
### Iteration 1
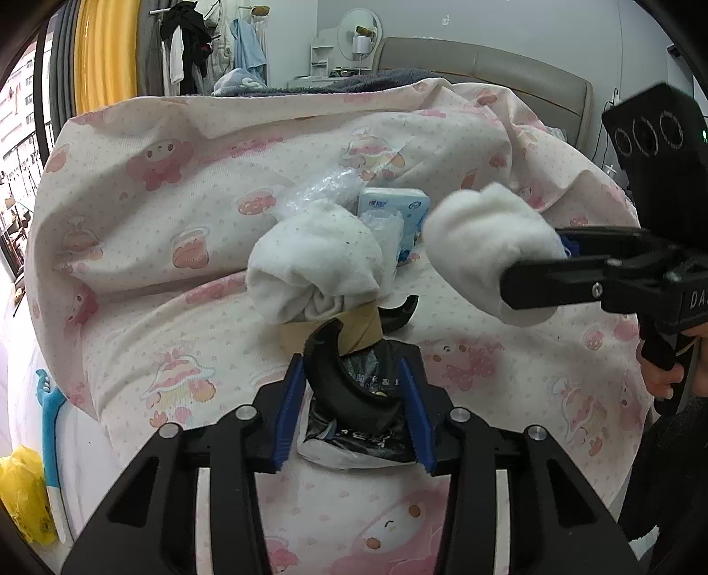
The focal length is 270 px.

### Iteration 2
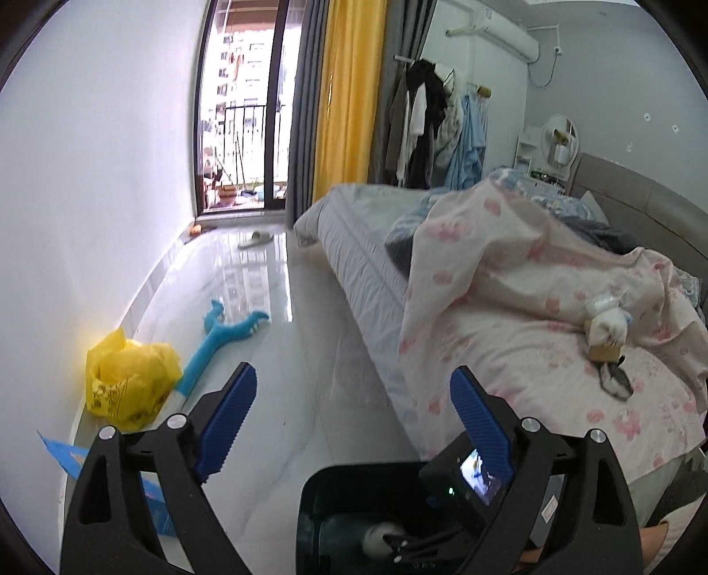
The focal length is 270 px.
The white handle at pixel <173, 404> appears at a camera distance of 58.5cm.

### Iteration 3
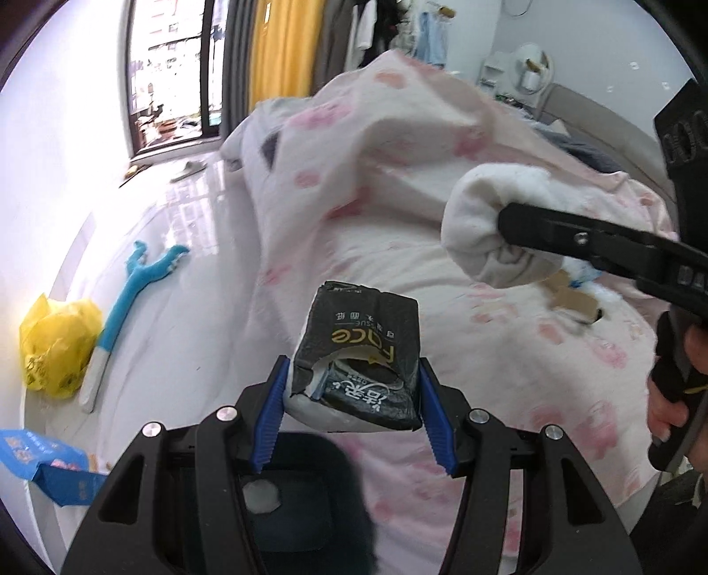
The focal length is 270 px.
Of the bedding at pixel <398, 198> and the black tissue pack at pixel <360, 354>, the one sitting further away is the bedding.
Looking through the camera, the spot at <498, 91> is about 163.8cm away.
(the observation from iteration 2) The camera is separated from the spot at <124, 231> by 77.3cm.
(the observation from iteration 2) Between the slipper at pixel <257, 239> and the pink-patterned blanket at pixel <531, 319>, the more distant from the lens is the slipper.
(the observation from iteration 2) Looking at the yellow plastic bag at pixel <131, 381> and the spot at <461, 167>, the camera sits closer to the yellow plastic bag at pixel <131, 381>.
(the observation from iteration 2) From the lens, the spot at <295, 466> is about 54.3cm away.
